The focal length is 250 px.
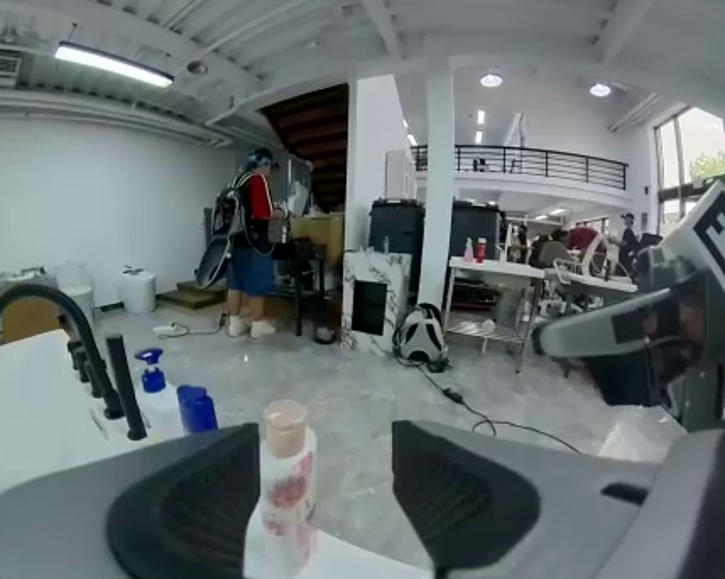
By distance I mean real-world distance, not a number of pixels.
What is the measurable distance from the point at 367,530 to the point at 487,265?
5.951ft

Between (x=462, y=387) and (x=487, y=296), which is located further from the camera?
(x=487, y=296)

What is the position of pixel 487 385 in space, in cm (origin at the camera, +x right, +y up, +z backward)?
(87.7, -65.3, -163.5)

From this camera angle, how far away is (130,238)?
2.563 m

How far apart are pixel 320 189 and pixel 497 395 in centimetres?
425.2

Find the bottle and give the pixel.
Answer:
(284, 487)

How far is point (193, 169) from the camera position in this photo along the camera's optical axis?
10.934 feet

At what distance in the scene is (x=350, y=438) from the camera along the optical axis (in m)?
1.090

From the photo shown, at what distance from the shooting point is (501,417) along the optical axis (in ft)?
4.250

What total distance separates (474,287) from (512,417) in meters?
1.270

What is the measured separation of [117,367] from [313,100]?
3.559 m

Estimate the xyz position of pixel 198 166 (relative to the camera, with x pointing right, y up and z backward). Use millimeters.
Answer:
(-2582, 2049, -3413)

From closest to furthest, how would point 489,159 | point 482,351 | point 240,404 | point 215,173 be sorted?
1. point 240,404
2. point 482,351
3. point 215,173
4. point 489,159

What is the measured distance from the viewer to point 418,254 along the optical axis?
2.560 meters

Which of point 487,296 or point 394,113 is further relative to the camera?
point 394,113

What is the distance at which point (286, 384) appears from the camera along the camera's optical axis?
1.485m

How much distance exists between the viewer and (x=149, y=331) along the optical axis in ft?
6.435

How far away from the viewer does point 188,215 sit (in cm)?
338.7
